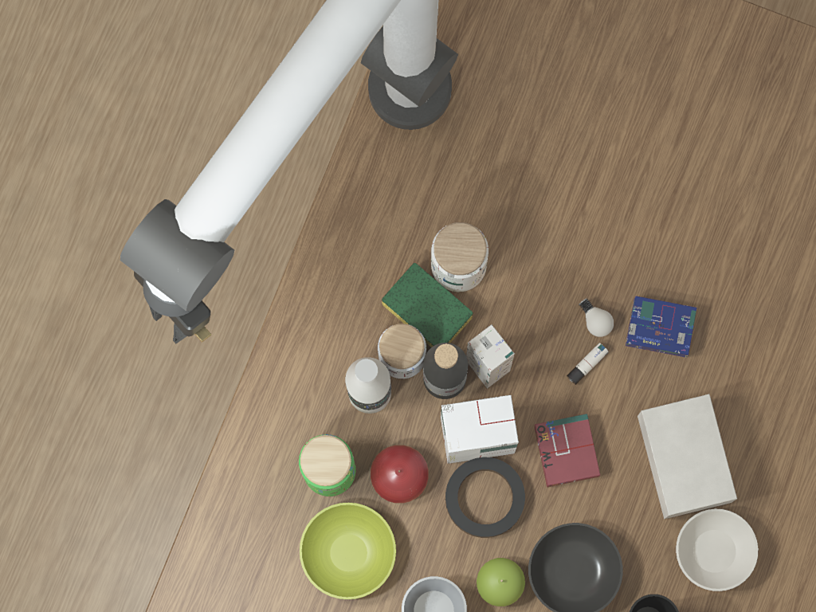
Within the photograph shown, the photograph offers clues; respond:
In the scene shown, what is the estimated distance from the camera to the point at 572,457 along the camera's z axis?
3546 millimetres

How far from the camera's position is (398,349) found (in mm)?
3499

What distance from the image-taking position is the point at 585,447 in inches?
139.67

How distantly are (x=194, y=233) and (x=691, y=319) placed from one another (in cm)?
90.0

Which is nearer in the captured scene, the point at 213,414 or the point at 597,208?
the point at 597,208

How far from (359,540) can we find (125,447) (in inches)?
33.40

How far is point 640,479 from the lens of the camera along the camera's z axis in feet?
11.71

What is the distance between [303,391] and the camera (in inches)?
141.39

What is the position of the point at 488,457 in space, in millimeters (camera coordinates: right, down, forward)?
(112, 209, 3568)

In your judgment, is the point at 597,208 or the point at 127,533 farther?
the point at 127,533

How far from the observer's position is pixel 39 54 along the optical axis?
4.40m

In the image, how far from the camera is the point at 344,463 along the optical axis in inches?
134.85

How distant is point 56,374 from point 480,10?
108.3 cm

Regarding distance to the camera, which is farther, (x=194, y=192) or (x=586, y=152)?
(x=586, y=152)

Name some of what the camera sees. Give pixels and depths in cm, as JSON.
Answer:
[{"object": "bowl", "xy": [575, 569], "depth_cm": 354.7}, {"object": "battery", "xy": [587, 363], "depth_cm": 357.7}]

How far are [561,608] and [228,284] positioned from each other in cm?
106.3

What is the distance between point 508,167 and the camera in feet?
11.94

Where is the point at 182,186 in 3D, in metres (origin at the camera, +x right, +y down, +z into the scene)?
(-0.382, -0.201, 4.364)
